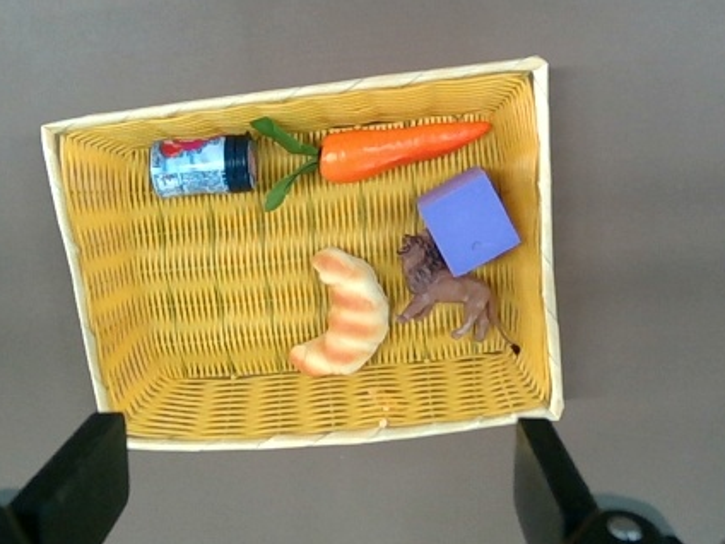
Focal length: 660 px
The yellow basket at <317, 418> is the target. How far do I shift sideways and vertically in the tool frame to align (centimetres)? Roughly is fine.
left by 3 and down by 18

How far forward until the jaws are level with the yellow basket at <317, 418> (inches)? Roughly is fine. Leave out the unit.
15

